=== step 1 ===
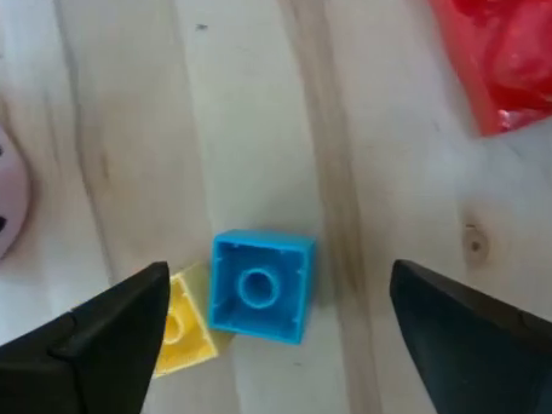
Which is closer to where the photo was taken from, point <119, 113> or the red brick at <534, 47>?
Pretty sure it's the red brick at <534, 47>.
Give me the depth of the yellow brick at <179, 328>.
About 13.5 cm from the camera.
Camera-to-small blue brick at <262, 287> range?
Depth: 12.9 cm.
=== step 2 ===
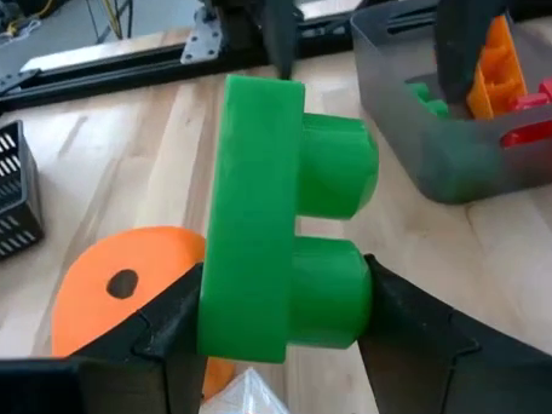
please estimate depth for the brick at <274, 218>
Looks like 8.4 cm.
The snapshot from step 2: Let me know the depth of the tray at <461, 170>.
The camera is 27.4 cm from the tray at <461, 170>.
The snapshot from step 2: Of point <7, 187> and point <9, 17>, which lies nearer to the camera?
Pretty sure it's point <7, 187>.
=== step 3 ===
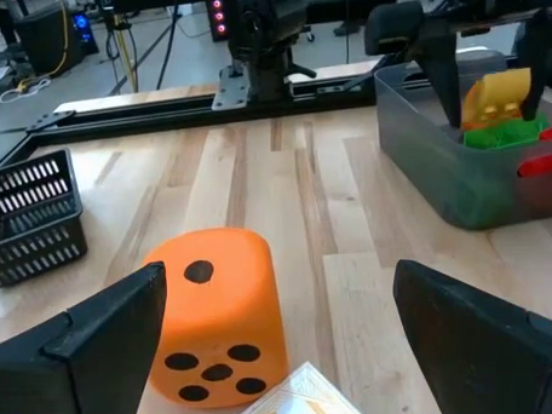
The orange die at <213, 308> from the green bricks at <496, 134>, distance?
Estimated: 29.0 cm.
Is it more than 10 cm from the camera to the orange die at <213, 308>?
Yes.
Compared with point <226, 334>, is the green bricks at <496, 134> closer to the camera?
No.
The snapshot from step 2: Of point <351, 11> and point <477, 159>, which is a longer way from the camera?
point <351, 11>
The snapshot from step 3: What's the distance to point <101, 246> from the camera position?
I'd say 36.9 cm.
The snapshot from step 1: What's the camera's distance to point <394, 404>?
The camera is 14.3 cm from point <394, 404>.
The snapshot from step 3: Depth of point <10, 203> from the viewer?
Somewhere near 42.2 cm.
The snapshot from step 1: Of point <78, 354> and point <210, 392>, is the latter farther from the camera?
Yes.
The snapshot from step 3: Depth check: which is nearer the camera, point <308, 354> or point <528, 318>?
point <528, 318>
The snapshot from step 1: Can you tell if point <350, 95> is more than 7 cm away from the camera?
Yes.
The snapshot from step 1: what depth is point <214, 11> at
14.4 cm or so.
